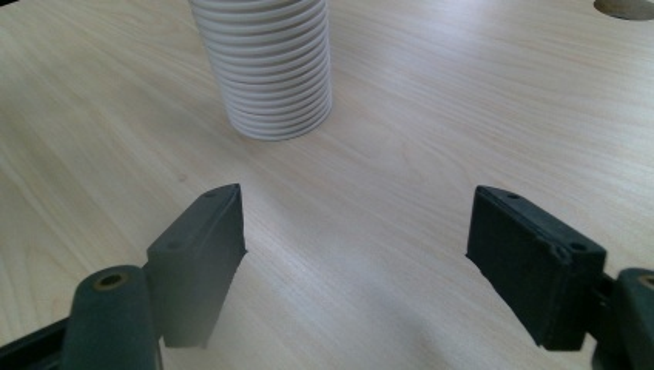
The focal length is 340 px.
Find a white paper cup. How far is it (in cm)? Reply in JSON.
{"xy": [264, 34], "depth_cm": 16.0}
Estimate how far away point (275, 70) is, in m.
0.17
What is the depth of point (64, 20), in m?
0.35
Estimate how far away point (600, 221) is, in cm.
16.1
